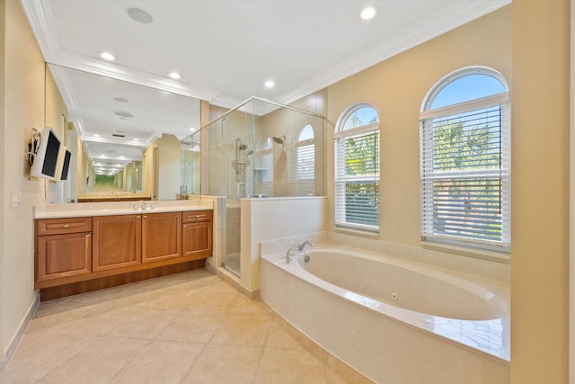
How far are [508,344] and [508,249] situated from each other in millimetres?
1030

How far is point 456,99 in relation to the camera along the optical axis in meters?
2.16

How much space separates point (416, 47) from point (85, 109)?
383 centimetres

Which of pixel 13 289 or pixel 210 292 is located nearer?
pixel 13 289

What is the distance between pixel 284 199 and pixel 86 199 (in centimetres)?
243

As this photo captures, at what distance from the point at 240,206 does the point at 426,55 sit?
2.41 meters

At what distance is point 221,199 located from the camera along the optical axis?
11.0 ft

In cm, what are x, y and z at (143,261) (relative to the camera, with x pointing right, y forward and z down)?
(-172, 289, 82)

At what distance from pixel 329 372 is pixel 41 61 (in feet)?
12.4

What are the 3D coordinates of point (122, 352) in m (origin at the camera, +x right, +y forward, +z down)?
(-1.17, 1.72, 1.14)

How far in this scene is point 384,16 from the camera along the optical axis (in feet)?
7.04

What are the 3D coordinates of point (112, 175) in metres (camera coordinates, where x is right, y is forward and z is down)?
(-2.28, 3.16, -0.21)

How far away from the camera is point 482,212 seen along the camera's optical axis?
201cm

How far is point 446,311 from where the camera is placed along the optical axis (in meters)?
1.90

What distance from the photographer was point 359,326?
5.06ft

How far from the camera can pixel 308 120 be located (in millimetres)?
3348

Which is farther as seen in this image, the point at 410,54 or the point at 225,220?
the point at 225,220

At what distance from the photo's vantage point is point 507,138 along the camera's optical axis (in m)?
1.88

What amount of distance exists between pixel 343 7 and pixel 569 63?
176cm

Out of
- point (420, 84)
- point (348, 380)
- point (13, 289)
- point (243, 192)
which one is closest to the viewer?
point (348, 380)

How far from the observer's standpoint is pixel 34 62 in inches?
86.0

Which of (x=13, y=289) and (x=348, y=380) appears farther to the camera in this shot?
(x=13, y=289)

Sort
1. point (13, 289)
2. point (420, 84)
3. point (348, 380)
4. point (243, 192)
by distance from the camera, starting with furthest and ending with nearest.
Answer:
point (243, 192)
point (420, 84)
point (13, 289)
point (348, 380)
